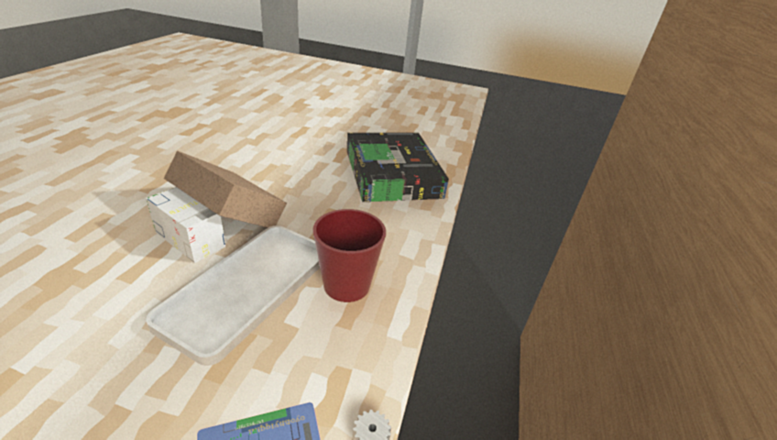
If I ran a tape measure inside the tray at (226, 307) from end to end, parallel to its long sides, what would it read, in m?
0.172m
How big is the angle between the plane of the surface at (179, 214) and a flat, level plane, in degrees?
1 degree
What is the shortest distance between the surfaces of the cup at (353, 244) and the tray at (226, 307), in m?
0.013m
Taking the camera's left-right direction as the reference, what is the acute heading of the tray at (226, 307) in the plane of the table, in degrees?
62 degrees
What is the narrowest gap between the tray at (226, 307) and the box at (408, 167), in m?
0.118m
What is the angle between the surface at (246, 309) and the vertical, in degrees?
90 degrees
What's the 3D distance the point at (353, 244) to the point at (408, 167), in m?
0.198m
